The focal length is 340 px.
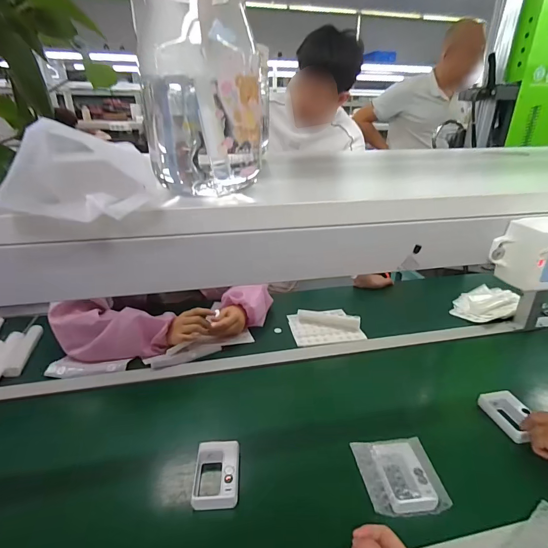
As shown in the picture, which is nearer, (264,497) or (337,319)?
(264,497)

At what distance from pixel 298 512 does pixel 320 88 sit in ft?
3.36

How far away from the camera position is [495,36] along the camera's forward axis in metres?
1.08

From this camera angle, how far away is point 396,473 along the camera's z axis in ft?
1.66

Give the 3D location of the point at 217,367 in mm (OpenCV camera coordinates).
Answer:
(-127, 212, 778)

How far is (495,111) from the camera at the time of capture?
1114mm

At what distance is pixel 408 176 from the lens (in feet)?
1.95

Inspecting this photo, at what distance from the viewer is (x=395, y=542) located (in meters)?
0.39

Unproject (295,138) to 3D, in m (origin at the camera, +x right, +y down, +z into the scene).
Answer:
(0.070, -0.434, 1.101)

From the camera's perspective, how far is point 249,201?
10.47 inches

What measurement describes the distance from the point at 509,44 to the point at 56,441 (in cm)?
168.1

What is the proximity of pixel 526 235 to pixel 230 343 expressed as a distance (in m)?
0.68

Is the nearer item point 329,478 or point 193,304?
point 329,478

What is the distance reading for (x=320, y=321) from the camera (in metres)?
0.90

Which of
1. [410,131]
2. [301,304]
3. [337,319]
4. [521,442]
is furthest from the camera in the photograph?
[410,131]

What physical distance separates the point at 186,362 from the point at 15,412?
380 millimetres

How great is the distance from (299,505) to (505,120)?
125.6 cm

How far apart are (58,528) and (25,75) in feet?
2.26

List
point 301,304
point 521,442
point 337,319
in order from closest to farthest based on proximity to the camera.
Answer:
point 521,442, point 337,319, point 301,304

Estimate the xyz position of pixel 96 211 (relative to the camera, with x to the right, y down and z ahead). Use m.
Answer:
(-0.101, -0.036, 0.195)

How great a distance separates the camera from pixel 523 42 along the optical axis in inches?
40.96

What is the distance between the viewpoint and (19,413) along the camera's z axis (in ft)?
2.47

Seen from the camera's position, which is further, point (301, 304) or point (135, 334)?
point (301, 304)
